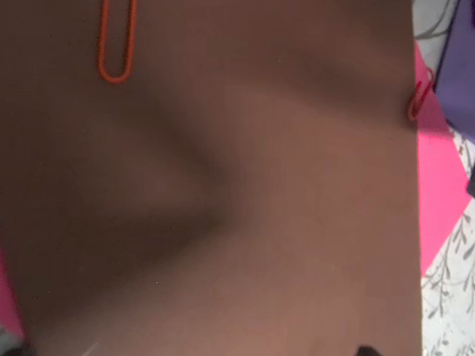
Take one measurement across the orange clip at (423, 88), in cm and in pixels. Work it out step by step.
Real size ≈ 2.1 cm
Edge pixels: (408, 118), (432, 71)
Size in pixels = √((432 − 408)² + (118 − 71)²) = 53 px
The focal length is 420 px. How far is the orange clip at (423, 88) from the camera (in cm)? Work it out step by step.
Distance = focal length × real size / size in pixels = 420 × 2.1 / 53 = 16.6 cm
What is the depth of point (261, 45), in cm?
12.2
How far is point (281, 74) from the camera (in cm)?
12.7
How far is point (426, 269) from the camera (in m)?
0.183
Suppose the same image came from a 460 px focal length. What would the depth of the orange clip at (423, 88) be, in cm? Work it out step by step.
Distance = focal length × real size / size in pixels = 460 × 2.1 / 53 = 18.2 cm
